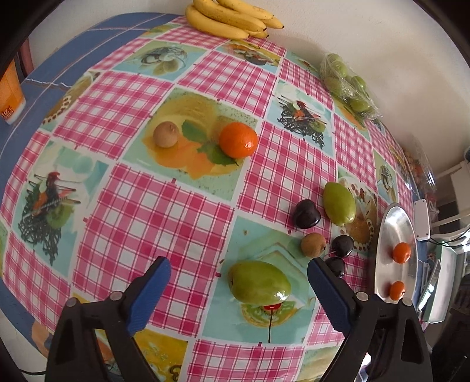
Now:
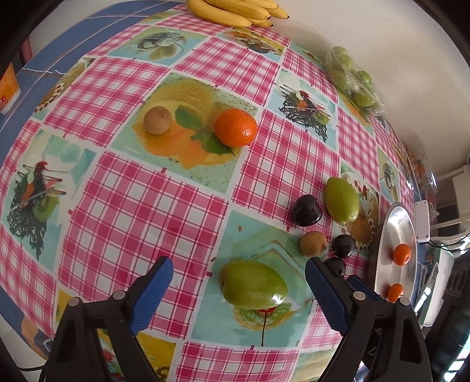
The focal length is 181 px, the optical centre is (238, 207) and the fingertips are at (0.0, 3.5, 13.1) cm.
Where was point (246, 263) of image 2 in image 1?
[251, 263]
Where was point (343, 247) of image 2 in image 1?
[343, 248]
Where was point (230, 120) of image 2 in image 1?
[233, 134]
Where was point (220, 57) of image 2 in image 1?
[220, 71]
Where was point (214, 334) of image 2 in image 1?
[224, 332]
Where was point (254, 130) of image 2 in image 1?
[255, 142]
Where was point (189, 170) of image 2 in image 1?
[197, 180]
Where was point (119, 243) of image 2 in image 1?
[134, 248]
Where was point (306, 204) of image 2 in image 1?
[305, 209]
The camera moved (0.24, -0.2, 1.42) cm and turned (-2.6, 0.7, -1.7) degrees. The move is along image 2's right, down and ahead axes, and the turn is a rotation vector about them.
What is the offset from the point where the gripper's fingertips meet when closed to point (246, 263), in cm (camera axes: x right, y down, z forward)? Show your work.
Match in image 1: (251, 263)
Lens distortion: too large to triangulate
Depth by eye ≈ 11.9 cm
Right of the camera = (x - centre x) · depth / focal length = (246 - 238) · 11.9 / 181 = 0.5 cm
Down from the camera = (y - centre y) · depth / focal length = (263 - 207) · 11.9 / 181 = 3.7 cm
From the fingertips = (right, down, depth) - fingertips = (0.5, 3.7, 11.9) - (0.0, 3.5, 13.1) = (0.5, 0.2, -1.2) cm
Between the fingers? yes
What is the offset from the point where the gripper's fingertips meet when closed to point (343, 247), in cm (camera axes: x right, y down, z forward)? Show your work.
Match in image 1: (343, 248)
Lens distortion: too large to triangulate
Depth by eye ≈ 16.5 cm
Right of the camera ≈ 11.2 cm
Down from the camera ≈ 4.3 cm
From the fingertips = (right, down, depth) - fingertips = (11.2, 4.3, 16.5) - (0.0, 3.5, 13.1) = (11.2, 0.8, 3.4) cm
Between the fingers? no
